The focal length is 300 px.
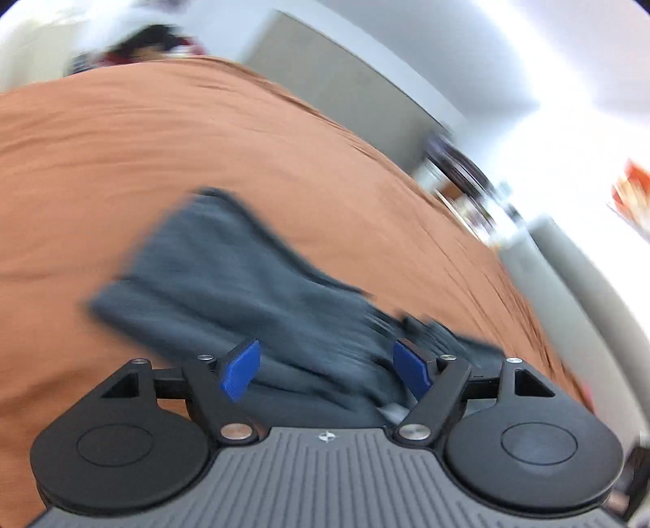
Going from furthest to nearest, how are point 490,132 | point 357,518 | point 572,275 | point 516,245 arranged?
1. point 490,132
2. point 516,245
3. point 572,275
4. point 357,518

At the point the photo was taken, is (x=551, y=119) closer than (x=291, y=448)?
No

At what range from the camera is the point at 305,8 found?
7.426ft

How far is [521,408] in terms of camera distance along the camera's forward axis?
0.196ft

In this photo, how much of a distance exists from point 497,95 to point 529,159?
857 millimetres

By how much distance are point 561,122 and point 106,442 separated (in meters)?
2.856

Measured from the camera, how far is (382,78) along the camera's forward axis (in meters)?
2.735

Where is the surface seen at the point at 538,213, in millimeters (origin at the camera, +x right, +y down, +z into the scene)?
(1476, -392, 1705)

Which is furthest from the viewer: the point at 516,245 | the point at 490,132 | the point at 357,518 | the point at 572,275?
the point at 490,132

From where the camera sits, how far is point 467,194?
216.9 centimetres

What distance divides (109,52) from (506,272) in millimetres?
2718

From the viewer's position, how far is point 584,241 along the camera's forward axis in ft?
4.262

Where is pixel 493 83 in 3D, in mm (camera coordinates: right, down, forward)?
(1578, -1740, 2132)

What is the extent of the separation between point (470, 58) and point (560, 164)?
126.1 centimetres

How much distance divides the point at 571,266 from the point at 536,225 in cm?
41.4

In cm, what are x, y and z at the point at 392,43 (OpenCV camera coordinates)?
(69.9, -232.7, 244.7)

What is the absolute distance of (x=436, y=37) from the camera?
6.604ft

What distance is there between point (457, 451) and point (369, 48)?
3458 mm

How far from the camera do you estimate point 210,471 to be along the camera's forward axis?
4.9 centimetres

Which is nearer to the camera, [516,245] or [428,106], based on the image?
[516,245]

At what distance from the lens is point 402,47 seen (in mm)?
2435

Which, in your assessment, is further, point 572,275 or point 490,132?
point 490,132

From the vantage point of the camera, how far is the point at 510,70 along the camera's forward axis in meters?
1.807
